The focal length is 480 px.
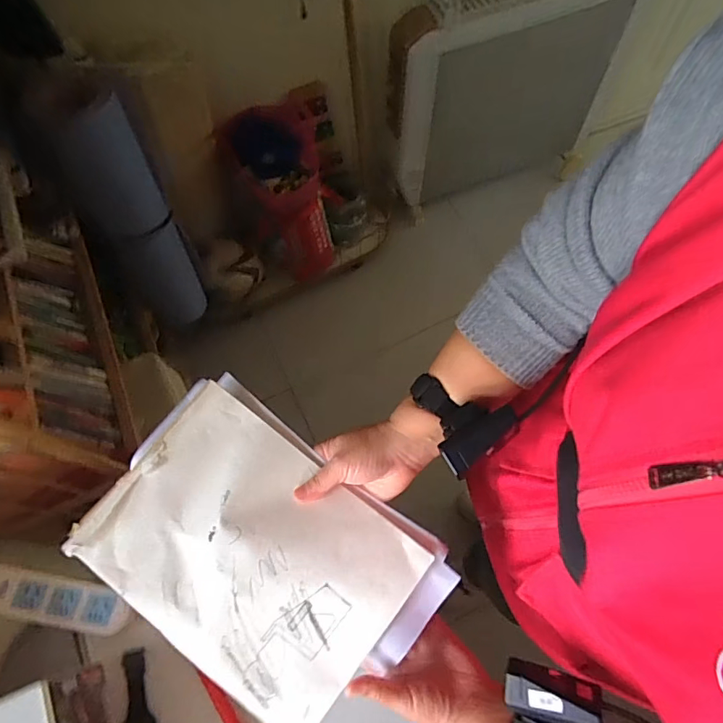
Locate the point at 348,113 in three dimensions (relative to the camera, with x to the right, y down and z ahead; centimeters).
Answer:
(-3.1, -68.5, 137.0)

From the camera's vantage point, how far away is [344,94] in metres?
1.32

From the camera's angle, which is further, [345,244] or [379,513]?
[345,244]

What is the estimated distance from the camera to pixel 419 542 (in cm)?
41.9

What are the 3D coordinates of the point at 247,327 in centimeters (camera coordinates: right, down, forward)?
(-34.7, -9.9, 149.8)

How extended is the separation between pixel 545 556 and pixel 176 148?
1146 mm

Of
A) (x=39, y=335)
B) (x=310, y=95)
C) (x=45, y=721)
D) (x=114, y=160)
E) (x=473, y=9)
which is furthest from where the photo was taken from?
(x=310, y=95)

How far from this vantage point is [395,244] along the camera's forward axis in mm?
1632

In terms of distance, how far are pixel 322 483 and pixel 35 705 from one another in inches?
15.42

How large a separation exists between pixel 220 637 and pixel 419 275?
1.43m

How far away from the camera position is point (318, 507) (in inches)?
16.90

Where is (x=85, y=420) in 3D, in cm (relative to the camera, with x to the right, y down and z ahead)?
(-43.2, 9.6, 77.4)

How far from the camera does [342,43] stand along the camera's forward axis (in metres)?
1.20

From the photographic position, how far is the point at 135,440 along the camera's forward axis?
2.893 ft

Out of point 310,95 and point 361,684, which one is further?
point 310,95

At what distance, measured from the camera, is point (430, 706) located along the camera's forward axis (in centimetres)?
37.3

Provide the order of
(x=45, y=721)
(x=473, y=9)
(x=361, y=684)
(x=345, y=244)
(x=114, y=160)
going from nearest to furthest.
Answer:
(x=361, y=684), (x=45, y=721), (x=114, y=160), (x=473, y=9), (x=345, y=244)

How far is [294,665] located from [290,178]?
3.722 feet

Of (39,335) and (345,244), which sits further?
(345,244)

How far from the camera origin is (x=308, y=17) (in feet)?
3.61

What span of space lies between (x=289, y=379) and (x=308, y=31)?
34.02 inches

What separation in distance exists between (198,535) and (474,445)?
0.830 ft

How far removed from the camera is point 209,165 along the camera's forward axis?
118.7 centimetres
